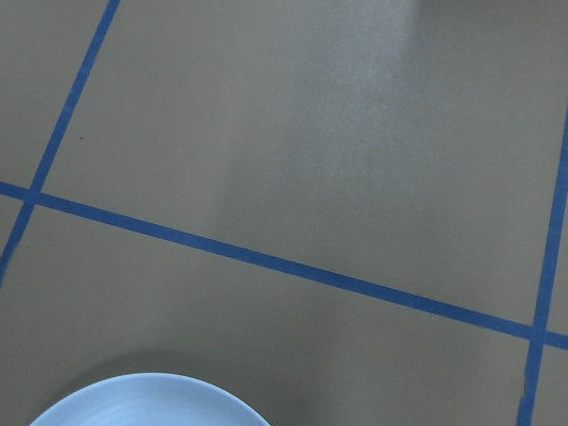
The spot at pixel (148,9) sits 42.3cm from the camera.
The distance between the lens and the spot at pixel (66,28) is 42.0cm.
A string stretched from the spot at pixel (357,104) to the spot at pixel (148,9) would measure 20.0cm.
